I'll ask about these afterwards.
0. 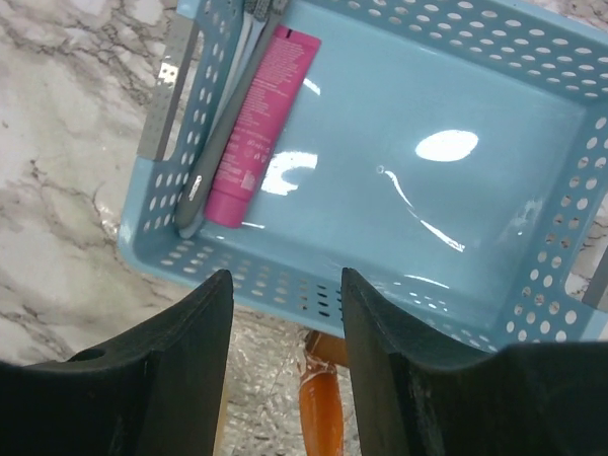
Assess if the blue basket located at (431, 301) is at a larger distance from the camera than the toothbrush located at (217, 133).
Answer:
yes
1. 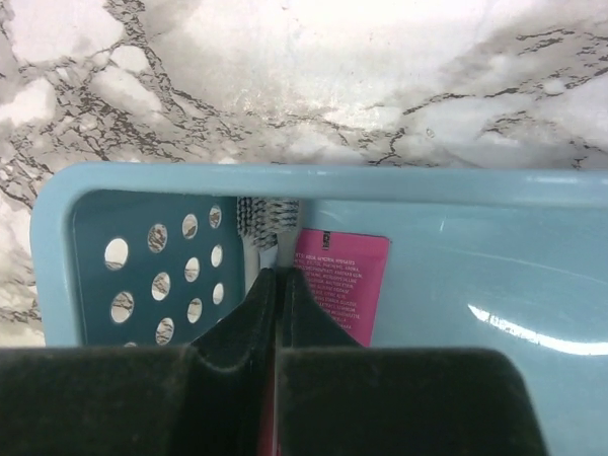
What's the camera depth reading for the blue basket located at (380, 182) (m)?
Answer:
Close to 0.071 metres.
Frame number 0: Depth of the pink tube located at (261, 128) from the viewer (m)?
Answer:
I'd say 0.277 metres.
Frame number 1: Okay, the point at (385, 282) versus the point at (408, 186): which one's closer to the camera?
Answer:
the point at (408, 186)
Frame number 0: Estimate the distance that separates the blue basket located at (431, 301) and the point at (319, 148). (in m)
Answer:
It's about 0.153 metres.
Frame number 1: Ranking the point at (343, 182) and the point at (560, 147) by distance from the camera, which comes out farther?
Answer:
The point at (560, 147), I'd say.
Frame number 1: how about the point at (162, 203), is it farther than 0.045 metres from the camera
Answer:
yes
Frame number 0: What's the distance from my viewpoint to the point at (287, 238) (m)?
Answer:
The camera is 0.314 metres from the point at (287, 238).
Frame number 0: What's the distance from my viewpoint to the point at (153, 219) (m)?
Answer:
It's about 0.247 metres away.
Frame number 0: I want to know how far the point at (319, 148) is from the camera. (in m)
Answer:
Close to 0.302 metres.
